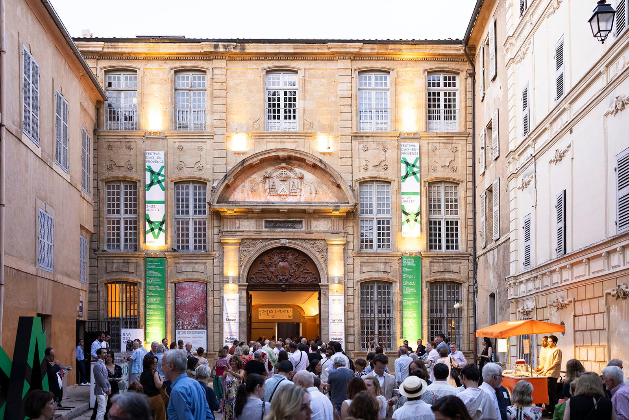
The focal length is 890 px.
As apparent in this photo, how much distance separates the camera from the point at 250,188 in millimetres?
30367

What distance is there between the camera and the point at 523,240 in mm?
23078

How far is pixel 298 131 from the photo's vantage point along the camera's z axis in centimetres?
3049

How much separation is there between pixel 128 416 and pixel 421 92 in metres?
26.6

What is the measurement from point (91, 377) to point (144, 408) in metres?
14.8

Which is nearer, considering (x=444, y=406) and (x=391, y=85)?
(x=444, y=406)

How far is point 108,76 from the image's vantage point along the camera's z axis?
3087 centimetres

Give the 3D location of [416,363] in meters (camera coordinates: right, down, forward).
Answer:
(1.21, 1.82, 10.62)

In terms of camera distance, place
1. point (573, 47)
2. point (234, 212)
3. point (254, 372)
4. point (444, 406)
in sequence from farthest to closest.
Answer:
point (234, 212) > point (573, 47) > point (254, 372) > point (444, 406)

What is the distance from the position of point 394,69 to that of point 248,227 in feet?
24.5

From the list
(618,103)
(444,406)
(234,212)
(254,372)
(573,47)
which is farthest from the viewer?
(234,212)

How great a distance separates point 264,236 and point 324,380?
14991mm

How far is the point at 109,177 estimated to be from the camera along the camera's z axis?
30.3 metres

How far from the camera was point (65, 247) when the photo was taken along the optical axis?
1016 inches

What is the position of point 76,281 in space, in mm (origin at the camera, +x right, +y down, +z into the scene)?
(-7275, 2168, 27262)

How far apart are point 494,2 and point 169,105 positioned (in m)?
11.4

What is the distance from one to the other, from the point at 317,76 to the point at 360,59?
63.8 inches

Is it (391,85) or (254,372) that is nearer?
(254,372)

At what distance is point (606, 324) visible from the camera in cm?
1610

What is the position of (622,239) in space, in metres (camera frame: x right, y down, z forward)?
(5.15, 0.50, 14.96)

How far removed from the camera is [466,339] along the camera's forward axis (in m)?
30.3

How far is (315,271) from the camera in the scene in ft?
99.9
